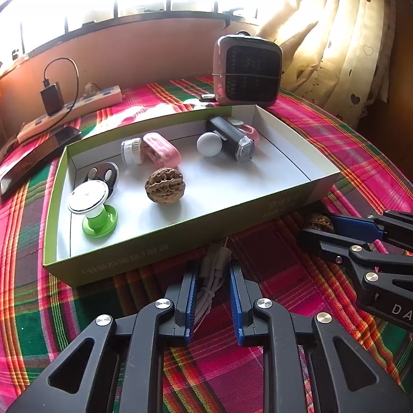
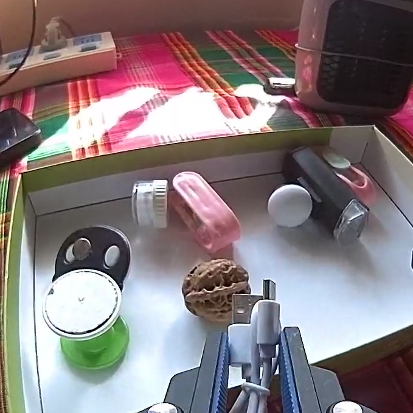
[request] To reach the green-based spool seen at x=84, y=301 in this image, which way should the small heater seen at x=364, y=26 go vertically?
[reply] down
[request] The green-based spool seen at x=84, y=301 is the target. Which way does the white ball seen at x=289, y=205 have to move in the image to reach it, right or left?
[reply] left
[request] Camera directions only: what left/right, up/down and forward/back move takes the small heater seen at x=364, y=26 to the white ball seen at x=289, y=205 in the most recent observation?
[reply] left 7.3cm, then down 16.0cm, then back 5.3cm
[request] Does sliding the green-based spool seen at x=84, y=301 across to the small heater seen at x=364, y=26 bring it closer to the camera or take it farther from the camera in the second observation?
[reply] farther
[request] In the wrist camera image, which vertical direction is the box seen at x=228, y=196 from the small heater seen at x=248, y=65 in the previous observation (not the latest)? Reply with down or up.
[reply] down
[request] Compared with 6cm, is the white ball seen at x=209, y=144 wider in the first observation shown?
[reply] no
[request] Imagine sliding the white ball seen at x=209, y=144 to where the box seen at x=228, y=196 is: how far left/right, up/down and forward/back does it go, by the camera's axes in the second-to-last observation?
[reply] right 1.7cm, then down 5.7cm, then back 2.0cm
